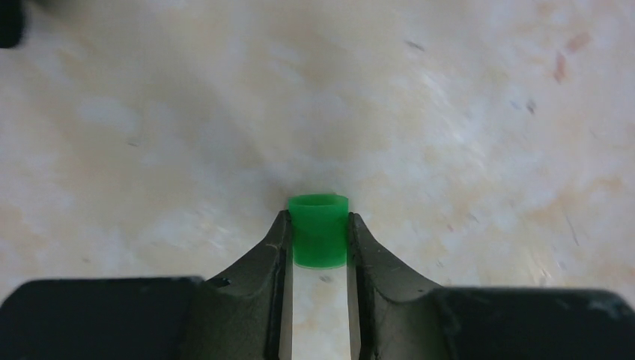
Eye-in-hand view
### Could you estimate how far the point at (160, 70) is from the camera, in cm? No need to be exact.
13 centimetres

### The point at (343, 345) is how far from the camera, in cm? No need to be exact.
17 centimetres

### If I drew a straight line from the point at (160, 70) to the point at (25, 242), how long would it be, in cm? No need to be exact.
10 centimetres

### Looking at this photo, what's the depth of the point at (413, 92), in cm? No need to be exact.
14 centimetres

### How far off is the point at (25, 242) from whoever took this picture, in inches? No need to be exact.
6 inches

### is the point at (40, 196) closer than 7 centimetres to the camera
no

